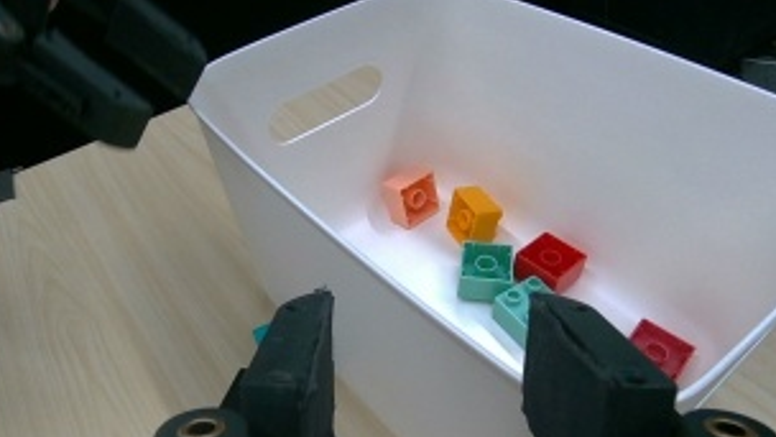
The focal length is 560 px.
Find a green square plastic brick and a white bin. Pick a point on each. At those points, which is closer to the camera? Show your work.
Green square plastic brick: at (486, 279), depth ≈ 33.9 cm
White bin: at (710, 187), depth ≈ 26.6 cm
Compare the depths: 26.6 < 33.9
Closer: white bin
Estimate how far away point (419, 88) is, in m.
0.36
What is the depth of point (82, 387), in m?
0.33
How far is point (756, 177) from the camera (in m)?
0.25
